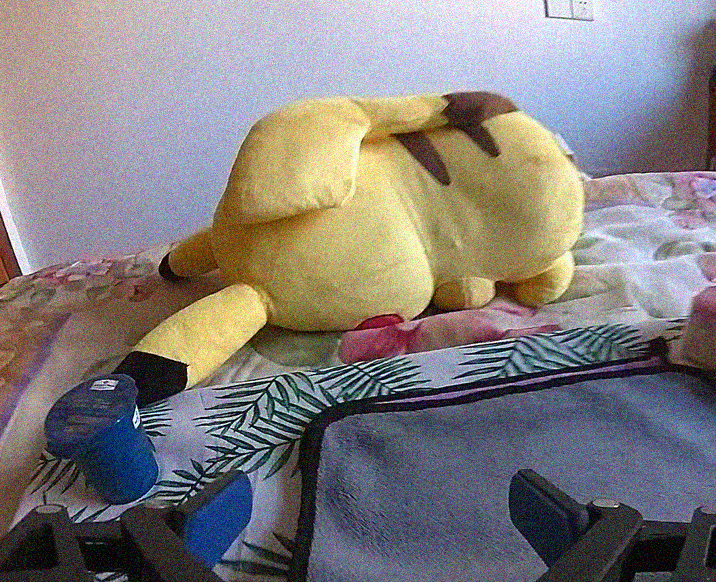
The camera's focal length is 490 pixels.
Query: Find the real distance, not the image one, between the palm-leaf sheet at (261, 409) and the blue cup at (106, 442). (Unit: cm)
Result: 12.4
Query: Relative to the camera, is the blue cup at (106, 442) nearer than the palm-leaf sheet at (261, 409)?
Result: Yes.
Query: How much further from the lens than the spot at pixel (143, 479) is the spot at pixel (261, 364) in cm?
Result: 13.7
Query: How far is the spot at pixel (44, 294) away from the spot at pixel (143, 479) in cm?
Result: 45.9
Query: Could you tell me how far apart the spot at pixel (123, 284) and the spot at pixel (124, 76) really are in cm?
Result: 96.2
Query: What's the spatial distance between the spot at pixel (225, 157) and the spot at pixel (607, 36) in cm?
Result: 123.8
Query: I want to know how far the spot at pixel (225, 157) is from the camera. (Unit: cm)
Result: 139.3
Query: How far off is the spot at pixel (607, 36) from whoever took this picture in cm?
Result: 126.5
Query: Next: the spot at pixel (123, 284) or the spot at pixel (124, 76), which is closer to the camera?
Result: spot at pixel (123, 284)
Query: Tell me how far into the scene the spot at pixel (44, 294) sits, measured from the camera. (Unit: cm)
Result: 59.6
